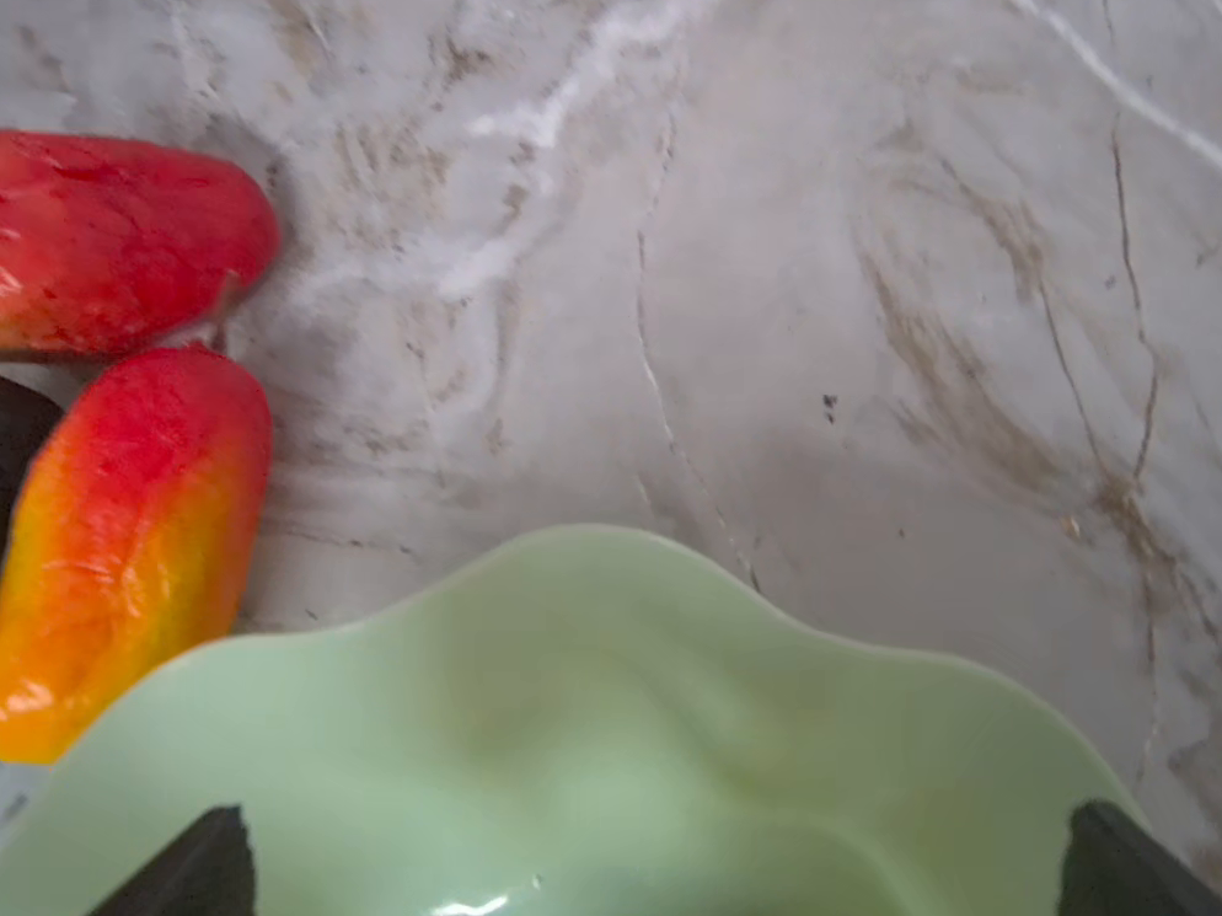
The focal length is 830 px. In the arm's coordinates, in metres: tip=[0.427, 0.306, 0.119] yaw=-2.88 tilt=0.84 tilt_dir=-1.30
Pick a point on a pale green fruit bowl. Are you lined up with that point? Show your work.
Pale green fruit bowl: pixel (575, 781)
Going straight down, the gripper lands at: (656, 793)
Gap right in the picture ≈ -0.015 m
Gap up in the picture ≈ 0.002 m
Picture right, in the arm's axes = (cos(yaw), sin(yaw)) = (cos(-2.88), sin(-2.88)) = (-0.966, -0.259)
Picture up, in the arm's axes = (-sin(yaw), cos(yaw)) = (0.259, -0.966)
Move = gap right × picture right + gap up × picture up = -0.015 × (-0.966, -0.259) + 0.002 × (0.259, -0.966) = (0.015, 0.002) m
Goal = tip + move = (0.427, 0.306) + (0.015, 0.002) = (0.442, 0.308) m
Length of the move = √(0.015² + 0.002²) = 0.015 m
Lined up (within 0.02 m)? 0.015 < 0.02, so yes
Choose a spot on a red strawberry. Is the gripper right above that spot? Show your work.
Red strawberry: pixel (59, 244)
Going straight down, the gripper lands at: (656, 793)
Gap right in the picture ≈ -0.128 m
Gap up in the picture ≈ 0.103 m
Picture right, in the arm's axes = (cos(yaw), sin(yaw)) = (cos(-2.88), sin(-2.88)) = (-0.966, -0.259)
Picture up, in the arm's axes = (-sin(yaw), cos(yaw)) = (0.259, -0.966)
Move = gap right × picture right + gap up × picture up = -0.128 × (-0.966, -0.259) + 0.103 × (0.259, -0.966) = (0.150, -0.066) m
Goal = tip + move = (0.427, 0.306) + (0.150, -0.066) = (0.577, 0.240) m
Length of the move = √(0.150² + (-0.066)²) = 0.164 m
Lined up (within 0.02 m)? 0.164 ≥ 0.02, so no
